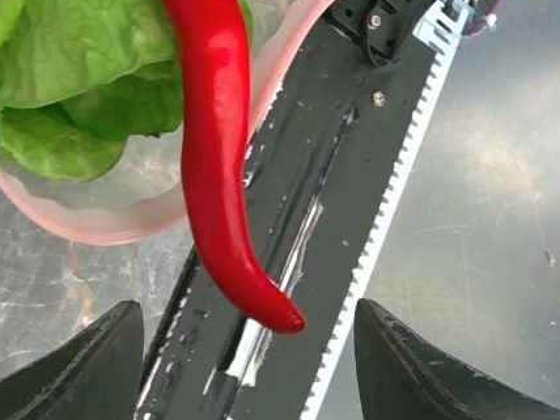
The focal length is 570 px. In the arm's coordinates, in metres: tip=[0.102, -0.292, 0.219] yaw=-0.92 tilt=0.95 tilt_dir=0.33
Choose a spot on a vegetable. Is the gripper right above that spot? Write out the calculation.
Vegetable: at (215, 162)
Where the gripper would land: (106, 267)
Gap right in the image ≈ -0.009 m, ignoring height (the point only appears right of the landing spot because of the viewpoint)
Gap up in the image ≈ 0.038 m
Image right, in the arm's axes = (cos(yaw), sin(yaw)) = (cos(-0.92), sin(-0.92)) = (0.606, -0.796)
Image up, in the arm's axes = (-sin(yaw), cos(yaw)) = (0.796, 0.606)
Move = gap right * image right + gap up * image up = -0.009 * (0.606, -0.796) + 0.038 * (0.796, 0.606) = (0.025, 0.030) m
Target = tip + move = (0.102, -0.292) + (0.025, 0.030) = (0.127, -0.262) m
Distance to move = sqrt(0.025^2 + 0.030^2) = 0.039 m
Lined up (within 0.02 m)? 0.039 >= 0.02, so no
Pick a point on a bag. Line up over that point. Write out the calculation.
Bag: at (127, 221)
Where the gripper would land: (106, 267)
Gap right in the image ≈ -0.022 m, ignoring height (the point only appears right of the landing spot because of the viewpoint)
Gap up in the image ≈ 0.024 m
Image right, in the arm's axes = (cos(yaw), sin(yaw)) = (cos(-0.92), sin(-0.92)) = (0.606, -0.796)
Image up, in the arm's axes = (-sin(yaw), cos(yaw)) = (0.796, 0.606)
Move = gap right * image right + gap up * image up = -0.022 * (0.606, -0.796) + 0.024 * (0.796, 0.606) = (0.006, 0.032) m
Target = tip + move = (0.102, -0.292) + (0.006, 0.032) = (0.108, -0.260) m
Distance to move = sqrt(0.006^2 + 0.032^2) = 0.033 m
Lined up before the move (within 0.02 m)? 0.033 >= 0.02, so no
